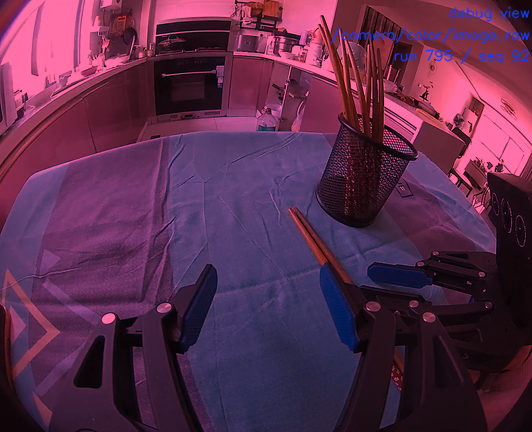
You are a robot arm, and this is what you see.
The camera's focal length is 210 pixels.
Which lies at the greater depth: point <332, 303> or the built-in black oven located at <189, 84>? the built-in black oven located at <189, 84>
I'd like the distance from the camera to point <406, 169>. 13.6 in
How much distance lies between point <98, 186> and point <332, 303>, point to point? 10.4 in
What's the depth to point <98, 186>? 7.1 in
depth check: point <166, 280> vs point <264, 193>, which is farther point <264, 193>
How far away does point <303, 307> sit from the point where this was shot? 5.5 in
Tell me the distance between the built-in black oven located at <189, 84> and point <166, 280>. 88.1 in
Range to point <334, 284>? 3.8 in
